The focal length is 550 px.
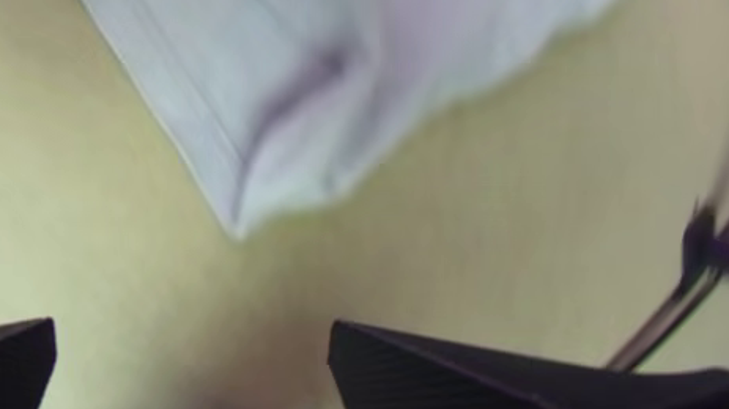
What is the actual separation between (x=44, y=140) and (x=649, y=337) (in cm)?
37.7

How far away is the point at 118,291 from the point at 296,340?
0.237ft

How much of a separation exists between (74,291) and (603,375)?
0.17m

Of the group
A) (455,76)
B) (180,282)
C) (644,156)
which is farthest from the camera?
(644,156)

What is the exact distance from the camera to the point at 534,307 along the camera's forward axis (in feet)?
0.88

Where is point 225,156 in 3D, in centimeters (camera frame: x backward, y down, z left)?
(-18.1, -1.6, 4.7)

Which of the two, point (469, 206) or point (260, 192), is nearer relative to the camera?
point (260, 192)

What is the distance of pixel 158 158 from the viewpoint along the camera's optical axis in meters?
0.17

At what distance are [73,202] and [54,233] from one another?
13 millimetres

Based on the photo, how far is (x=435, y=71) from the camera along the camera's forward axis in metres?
0.21

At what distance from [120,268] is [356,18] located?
0.12 meters

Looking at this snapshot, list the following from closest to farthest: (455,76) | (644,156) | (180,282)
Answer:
1. (180,282)
2. (455,76)
3. (644,156)

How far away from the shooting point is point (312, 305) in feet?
0.69

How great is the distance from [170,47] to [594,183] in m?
0.22

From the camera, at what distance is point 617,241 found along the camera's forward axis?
0.963ft

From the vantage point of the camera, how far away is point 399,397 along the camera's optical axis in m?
0.09

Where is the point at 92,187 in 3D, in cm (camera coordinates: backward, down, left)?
(-16.3, -0.5, 8.8)

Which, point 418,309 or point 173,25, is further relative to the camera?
point 418,309

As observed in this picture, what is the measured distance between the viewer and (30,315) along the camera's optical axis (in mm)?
160

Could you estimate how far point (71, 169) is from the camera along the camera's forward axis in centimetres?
15.8

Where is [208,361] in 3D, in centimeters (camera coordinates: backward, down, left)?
(-19.4, 6.0, 5.7)

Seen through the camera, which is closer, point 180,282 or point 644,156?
point 180,282

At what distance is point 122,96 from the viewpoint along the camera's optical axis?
0.530 ft
